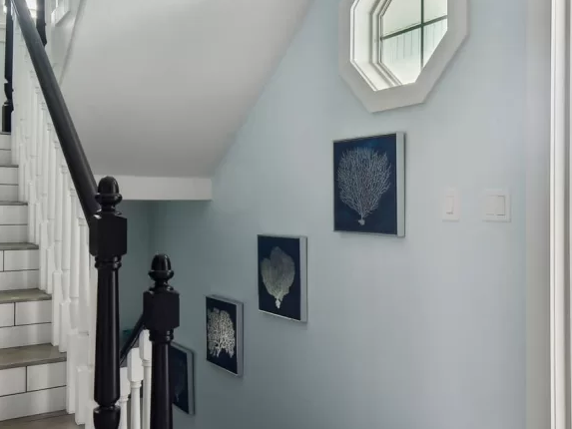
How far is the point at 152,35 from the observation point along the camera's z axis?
9.37 feet

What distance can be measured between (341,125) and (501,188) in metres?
0.90

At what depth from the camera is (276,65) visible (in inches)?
127

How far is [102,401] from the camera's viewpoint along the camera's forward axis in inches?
70.8

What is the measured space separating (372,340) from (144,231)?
269cm

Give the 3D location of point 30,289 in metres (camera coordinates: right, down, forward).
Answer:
(-1.03, 0.31, 2.53)

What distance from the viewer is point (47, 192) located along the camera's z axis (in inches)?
99.1

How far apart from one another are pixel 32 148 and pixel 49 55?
692mm

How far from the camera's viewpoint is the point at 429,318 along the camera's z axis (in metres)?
2.33

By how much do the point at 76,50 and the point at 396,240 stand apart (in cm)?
166

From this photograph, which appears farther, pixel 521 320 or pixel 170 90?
pixel 170 90

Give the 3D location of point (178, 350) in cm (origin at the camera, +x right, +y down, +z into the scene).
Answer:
(-74, 94, 433)

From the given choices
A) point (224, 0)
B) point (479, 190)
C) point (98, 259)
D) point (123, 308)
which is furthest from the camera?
point (123, 308)

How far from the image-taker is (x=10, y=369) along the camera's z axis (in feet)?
6.72

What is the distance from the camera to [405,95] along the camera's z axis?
2.42 meters

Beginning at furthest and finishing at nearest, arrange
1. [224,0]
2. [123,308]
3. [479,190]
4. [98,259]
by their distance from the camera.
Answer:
1. [123,308]
2. [224,0]
3. [479,190]
4. [98,259]

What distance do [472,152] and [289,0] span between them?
124 cm

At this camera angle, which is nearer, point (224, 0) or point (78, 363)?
point (78, 363)

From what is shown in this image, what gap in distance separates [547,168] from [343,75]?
1081 mm

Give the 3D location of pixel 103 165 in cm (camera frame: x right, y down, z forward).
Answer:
(-104, -28, 357)

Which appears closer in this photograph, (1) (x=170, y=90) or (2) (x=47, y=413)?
(2) (x=47, y=413)

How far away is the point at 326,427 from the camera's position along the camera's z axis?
9.47ft

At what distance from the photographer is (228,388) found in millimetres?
3733
